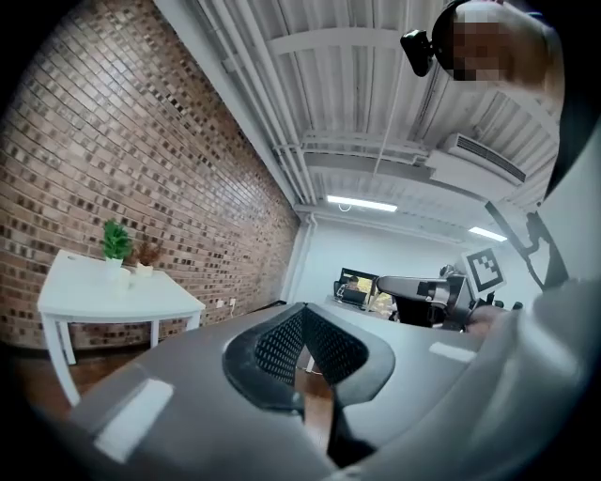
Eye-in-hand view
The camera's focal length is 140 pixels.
Q: Depth of the spot at pixel <312, 208> from the viewer? Round it. Reply in plain English.
A: The estimated depth of the spot at pixel <312, 208> from the camera is 3.2m.
Q: Out of the spot at pixel <307, 233> and the spot at pixel <212, 189>, which one is the farther away? Reply in plain English.
A: Measured from the camera, the farther of the spot at pixel <307, 233> and the spot at pixel <212, 189> is the spot at pixel <307, 233>.
Q: What distance is the spot at pixel <301, 247> from the camera at? Round it. Reply in plain English.
A: The image puts the spot at pixel <301, 247> at a depth of 3.5m.
Q: In terms of distance to the camera, which is greater: the spot at pixel <238, 294> or the spot at pixel <187, 252>? Reply in plain English.
A: Out of the spot at pixel <238, 294> and the spot at pixel <187, 252>, the one further from the camera is the spot at pixel <238, 294>.
Q: depth from camera for the spot at pixel <214, 286>
Round it. Reply in plain English.
A: From the viewpoint of this photo, the spot at pixel <214, 286> is 1.4m away.
Q: how far between the spot at pixel <212, 189> and the spot at pixel <307, 233>
Round it. Reply in plain English.
A: The spot at pixel <212, 189> and the spot at pixel <307, 233> are 2.6m apart.
Q: How far are the spot at pixel <312, 208> and the spot at pixel <187, 252> from each other? Round it. Reply in plain English.
A: The real-world distance between the spot at pixel <312, 208> and the spot at pixel <187, 252> is approximately 2.6m.
Q: Determine the distance from the spot at pixel <238, 294> to the spot at pixel <214, 286>. Round it. Reply in plain English.
A: The spot at pixel <214, 286> lies at a distance from the spot at pixel <238, 294> of about 0.5m.
